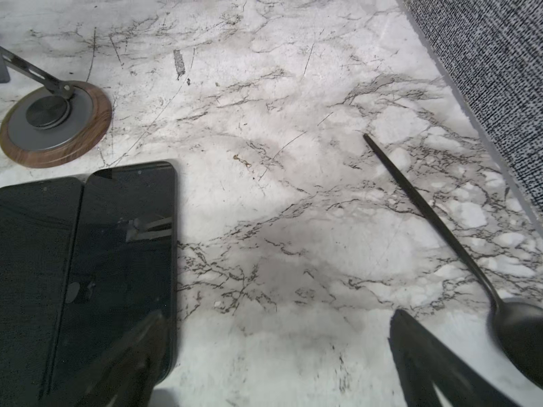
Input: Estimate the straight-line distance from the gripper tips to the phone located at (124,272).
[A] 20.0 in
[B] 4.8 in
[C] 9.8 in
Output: [B]
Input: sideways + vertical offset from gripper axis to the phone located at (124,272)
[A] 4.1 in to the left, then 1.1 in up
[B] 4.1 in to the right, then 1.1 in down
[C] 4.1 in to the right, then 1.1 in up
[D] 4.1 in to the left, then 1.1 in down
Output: [D]
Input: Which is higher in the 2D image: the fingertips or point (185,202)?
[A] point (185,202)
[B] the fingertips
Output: [A]
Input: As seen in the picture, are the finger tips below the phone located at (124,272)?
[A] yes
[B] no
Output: [A]
